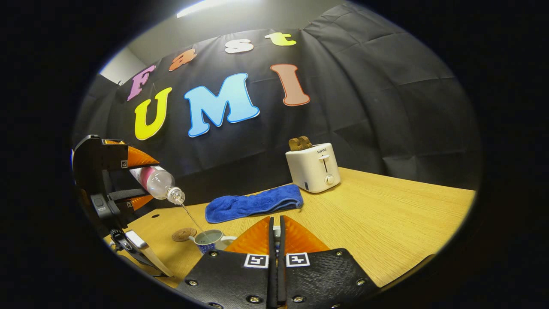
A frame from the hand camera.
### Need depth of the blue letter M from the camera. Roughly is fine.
64 cm

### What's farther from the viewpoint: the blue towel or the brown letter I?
the brown letter I

